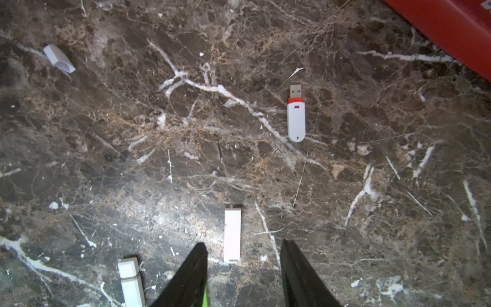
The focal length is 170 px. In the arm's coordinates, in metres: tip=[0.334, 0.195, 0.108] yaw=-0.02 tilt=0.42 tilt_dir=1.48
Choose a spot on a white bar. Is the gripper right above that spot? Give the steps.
White bar: at (232, 212)
Spot straight below the gripper: (242, 196)
Error right in the picture ≈ -0.011 m
Error up in the picture ≈ -0.014 m
Picture right, in the arm's axes = (cos(yaw), sin(yaw)) = (cos(-0.02), sin(-0.02)) = (1.000, -0.020)
Picture up, in the arm's axes = (-sin(yaw), cos(yaw)) = (0.020, 1.000)
Move = error right × picture right + error up × picture up = -0.011 × (1.000, -0.020) + (-0.014) × (0.020, 1.000) = (-0.011, -0.014) m
Target = tip + move = (0.334, 0.195) + (-0.011, -0.014) = (0.323, 0.181) m
Distance to move = √((-0.011)² + (-0.014)²) = 0.018 m
Lined up (within 0.02 m)? 0.018 < 0.02, so yes
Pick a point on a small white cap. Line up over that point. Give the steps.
Small white cap: at (128, 267)
Spot straight below the gripper: (242, 196)
Error right in the picture ≈ -0.124 m
Error up in the picture ≈ -0.071 m
Picture right, in the arm's axes = (cos(yaw), sin(yaw)) = (cos(-0.02), sin(-0.02)) = (1.000, -0.020)
Picture up, in the arm's axes = (-sin(yaw), cos(yaw)) = (0.020, 1.000)
Move = error right × picture right + error up × picture up = -0.124 × (1.000, -0.020) + (-0.071) × (0.020, 1.000) = (-0.125, -0.069) m
Target = tip + move = (0.334, 0.195) + (-0.125, -0.069) = (0.209, 0.126) m
Distance to move = √((-0.125)² + (-0.069)²) = 0.143 m
Already lined up (within 0.02 m)? 0.143 ≥ 0.02, so no
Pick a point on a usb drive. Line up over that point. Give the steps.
Usb drive: at (295, 108)
Spot straight below the gripper: (242, 196)
Error right in the picture ≈ 0.054 m
Error up in the picture ≈ 0.091 m
Picture right, in the arm's axes = (cos(yaw), sin(yaw)) = (cos(-0.02), sin(-0.02)) = (1.000, -0.020)
Picture up, in the arm's axes = (-sin(yaw), cos(yaw)) = (0.020, 1.000)
Move = error right × picture right + error up × picture up = 0.054 × (1.000, -0.020) + 0.091 × (0.020, 1.000) = (0.056, 0.090) m
Target = tip + move = (0.334, 0.195) + (0.056, 0.090) = (0.390, 0.285) m
Distance to move = √(0.056² + 0.090²) = 0.106 m
Already lined up (within 0.02 m)? 0.106 ≥ 0.02, so no
